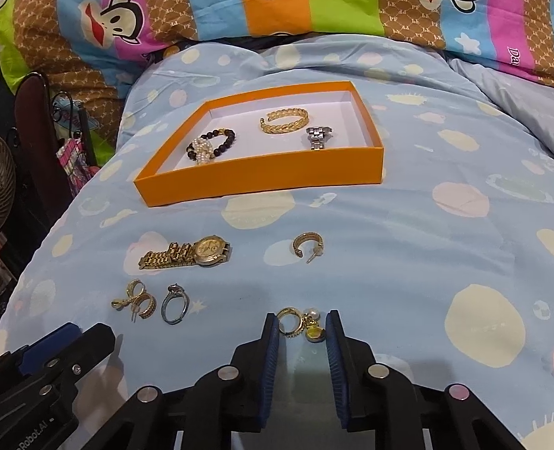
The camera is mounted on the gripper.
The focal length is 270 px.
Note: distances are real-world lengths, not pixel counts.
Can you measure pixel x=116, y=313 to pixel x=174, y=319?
5.1 cm
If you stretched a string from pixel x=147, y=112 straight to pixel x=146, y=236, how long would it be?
50.9 cm
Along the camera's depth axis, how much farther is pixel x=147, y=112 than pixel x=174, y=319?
42.2 cm
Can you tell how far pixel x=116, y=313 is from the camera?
15.0 cm
